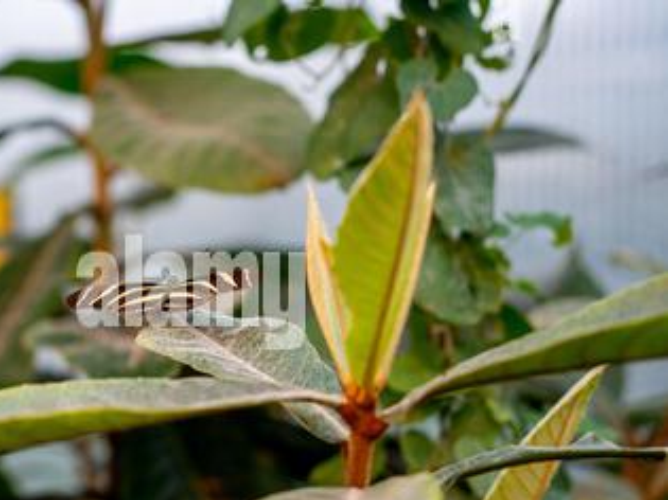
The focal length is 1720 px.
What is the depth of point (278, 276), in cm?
81.0
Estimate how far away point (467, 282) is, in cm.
82.1
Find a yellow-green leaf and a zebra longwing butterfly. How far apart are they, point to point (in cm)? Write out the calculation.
Yellow-green leaf: pixel (81, 412), depth ≈ 57.2 cm
Zebra longwing butterfly: pixel (157, 293), depth ≈ 66.9 cm
Offset in the image plane ≈ 4.7 cm
Depth offset = 66.9 - 57.2 = 9.7 cm
Total distance = sqrt(offset in the image plane^2 + depth offset^2) = sqrt(4.7^2 + 9.7^2) = 10.8 cm
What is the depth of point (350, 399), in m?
0.636
